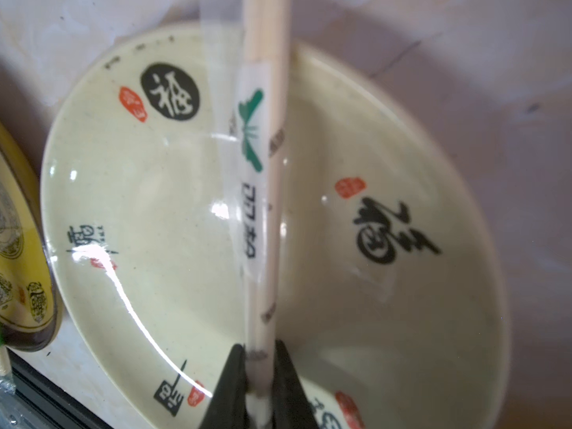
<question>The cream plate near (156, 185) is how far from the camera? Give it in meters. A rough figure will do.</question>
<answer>about 0.09 m</answer>
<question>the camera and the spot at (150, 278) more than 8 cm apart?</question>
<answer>yes</answer>
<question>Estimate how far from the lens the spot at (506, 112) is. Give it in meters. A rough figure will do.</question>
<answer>about 0.06 m</answer>
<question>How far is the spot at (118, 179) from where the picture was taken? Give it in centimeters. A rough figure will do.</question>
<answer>about 9 cm</answer>
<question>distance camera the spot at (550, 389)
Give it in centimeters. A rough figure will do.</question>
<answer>about 8 cm</answer>
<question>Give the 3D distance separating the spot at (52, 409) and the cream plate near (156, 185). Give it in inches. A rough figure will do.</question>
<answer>about 9 in</answer>
